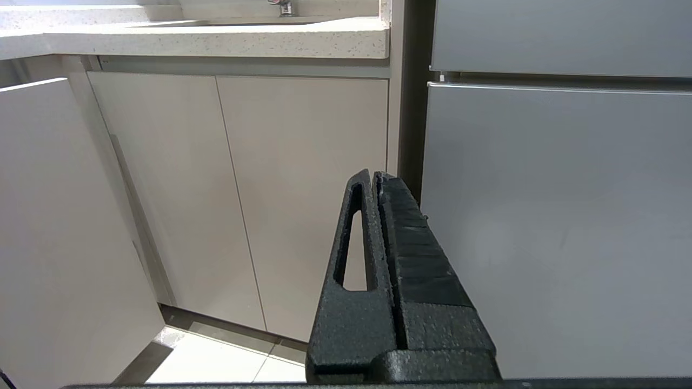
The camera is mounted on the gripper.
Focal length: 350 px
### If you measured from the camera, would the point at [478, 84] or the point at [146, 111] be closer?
the point at [478, 84]

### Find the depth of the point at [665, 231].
41.7 cm

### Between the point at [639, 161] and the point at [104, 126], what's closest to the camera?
the point at [639, 161]

